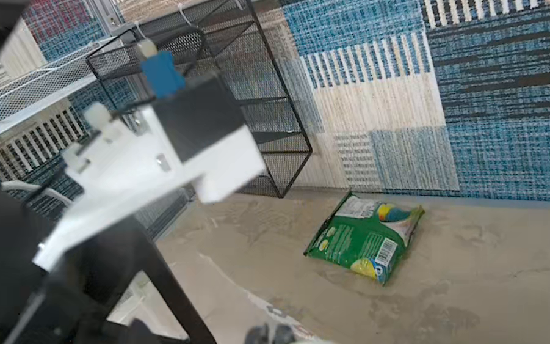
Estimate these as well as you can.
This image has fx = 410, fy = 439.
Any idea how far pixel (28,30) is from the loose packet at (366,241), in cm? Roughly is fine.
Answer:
71
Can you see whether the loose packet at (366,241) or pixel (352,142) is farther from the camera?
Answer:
pixel (352,142)
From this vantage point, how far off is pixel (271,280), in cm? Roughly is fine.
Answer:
67
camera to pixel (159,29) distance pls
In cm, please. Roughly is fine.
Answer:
78
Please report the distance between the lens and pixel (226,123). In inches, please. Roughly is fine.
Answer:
6
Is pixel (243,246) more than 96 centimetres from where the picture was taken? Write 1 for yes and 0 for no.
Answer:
0
